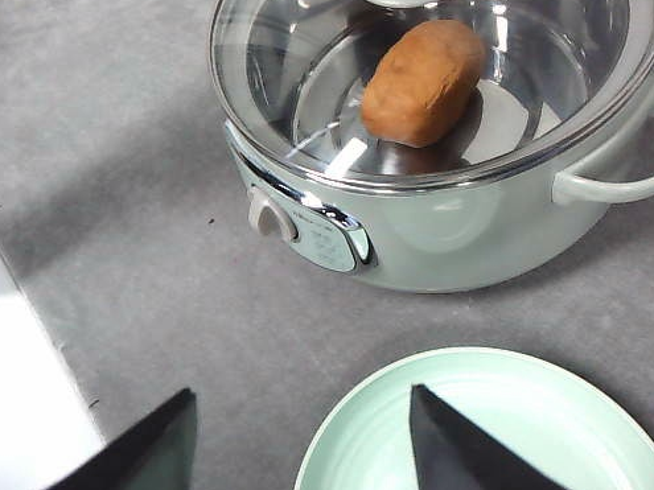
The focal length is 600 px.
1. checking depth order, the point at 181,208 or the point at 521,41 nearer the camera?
the point at 521,41
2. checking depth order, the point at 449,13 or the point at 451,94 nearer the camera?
the point at 451,94
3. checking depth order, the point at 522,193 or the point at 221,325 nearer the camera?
the point at 522,193
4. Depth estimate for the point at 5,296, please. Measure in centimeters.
48.2 cm
